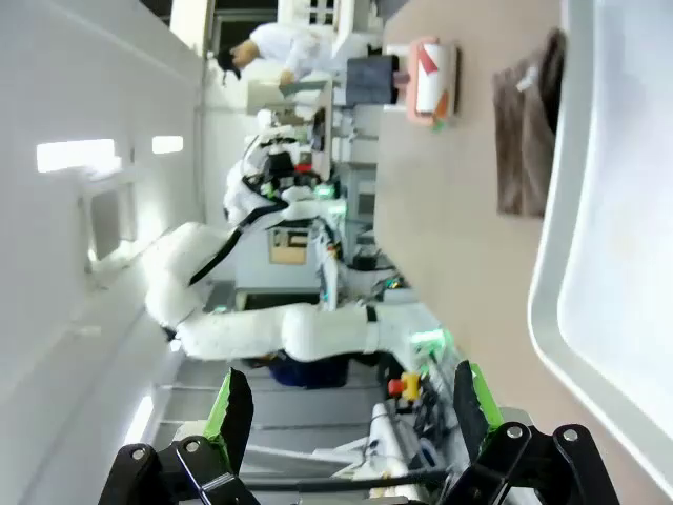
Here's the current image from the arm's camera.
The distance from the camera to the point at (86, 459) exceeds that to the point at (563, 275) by one hundred seventy-four centimetres.
